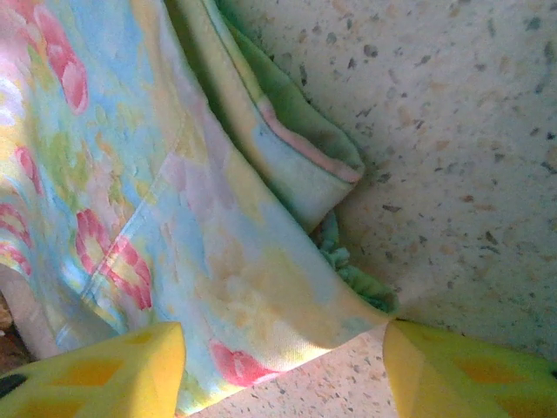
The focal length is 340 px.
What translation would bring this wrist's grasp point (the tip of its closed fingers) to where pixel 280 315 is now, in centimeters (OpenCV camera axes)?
(-0.1, -0.6, 0.0)

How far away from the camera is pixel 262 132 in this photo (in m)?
0.08

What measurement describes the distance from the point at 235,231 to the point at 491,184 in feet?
0.20

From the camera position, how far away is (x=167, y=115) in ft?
0.34

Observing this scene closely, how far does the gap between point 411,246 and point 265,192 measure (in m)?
0.04

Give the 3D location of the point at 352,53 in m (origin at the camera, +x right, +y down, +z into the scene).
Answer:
(0.016, -0.035, 0.074)

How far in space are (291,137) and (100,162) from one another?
0.11 meters

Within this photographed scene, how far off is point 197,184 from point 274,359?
5.7 centimetres

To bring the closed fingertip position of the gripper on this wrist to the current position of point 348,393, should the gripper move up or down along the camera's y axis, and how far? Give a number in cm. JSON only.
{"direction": "down", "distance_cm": 2.4}

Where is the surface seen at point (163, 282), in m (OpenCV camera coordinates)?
(-0.048, 0.029, 0.141)

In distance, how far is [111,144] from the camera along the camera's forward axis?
13.9 cm

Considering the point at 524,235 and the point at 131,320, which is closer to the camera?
the point at 524,235

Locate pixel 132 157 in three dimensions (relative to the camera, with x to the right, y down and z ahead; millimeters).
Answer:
(-56, -21, 130)

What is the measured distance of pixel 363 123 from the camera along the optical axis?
0.08 m

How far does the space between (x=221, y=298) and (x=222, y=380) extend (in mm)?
38

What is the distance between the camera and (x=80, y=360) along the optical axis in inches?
2.80

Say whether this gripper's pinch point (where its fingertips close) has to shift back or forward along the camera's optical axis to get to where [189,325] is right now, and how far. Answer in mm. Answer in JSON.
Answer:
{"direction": "forward", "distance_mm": 38}

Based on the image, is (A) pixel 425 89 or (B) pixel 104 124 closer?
(A) pixel 425 89

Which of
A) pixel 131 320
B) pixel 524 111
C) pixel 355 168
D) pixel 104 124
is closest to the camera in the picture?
pixel 524 111

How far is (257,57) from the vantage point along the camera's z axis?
8.5 cm

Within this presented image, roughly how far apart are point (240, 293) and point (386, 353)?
0.04m

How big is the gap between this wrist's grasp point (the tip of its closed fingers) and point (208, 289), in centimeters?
3.4

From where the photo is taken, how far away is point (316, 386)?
0.12 meters

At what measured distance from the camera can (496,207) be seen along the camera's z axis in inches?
2.60

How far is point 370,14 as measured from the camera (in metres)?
0.07

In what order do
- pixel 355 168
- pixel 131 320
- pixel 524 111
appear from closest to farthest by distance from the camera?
pixel 524 111
pixel 355 168
pixel 131 320

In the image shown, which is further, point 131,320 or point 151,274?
point 131,320
